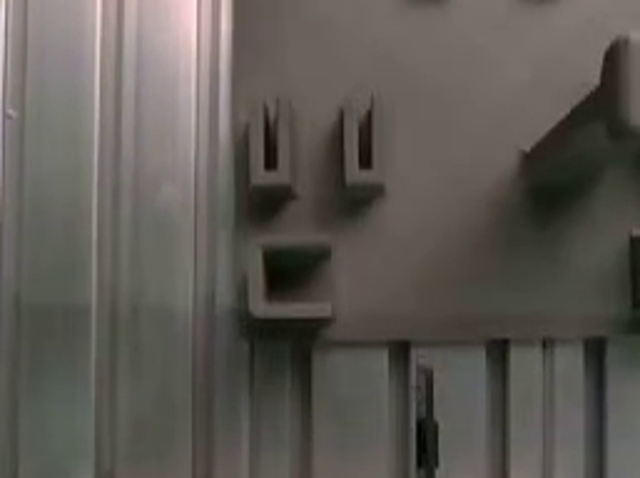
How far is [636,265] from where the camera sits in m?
0.385

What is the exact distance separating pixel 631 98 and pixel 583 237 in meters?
0.142

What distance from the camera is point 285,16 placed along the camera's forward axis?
1.328 feet

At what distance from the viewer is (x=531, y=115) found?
39.6 cm

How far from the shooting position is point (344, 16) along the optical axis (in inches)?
15.88

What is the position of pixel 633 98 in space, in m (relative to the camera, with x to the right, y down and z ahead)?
(0.082, -0.037, 0.257)

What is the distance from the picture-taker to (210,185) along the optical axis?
0.406 m

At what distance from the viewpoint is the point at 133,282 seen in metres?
0.404

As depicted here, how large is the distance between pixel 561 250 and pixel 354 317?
0.087 meters

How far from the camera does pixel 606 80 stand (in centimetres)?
26.7

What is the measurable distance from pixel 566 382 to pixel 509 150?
0.096m

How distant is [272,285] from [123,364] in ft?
0.240

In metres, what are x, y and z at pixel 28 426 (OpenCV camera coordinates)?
(-0.117, 0.076, 0.400)

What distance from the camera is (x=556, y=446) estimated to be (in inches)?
15.43

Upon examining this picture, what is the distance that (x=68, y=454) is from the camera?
15.66 inches

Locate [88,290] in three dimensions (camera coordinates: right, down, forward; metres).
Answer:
(-0.093, 0.021, 0.404)

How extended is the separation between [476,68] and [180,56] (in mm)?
120

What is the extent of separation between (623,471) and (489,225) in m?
0.114
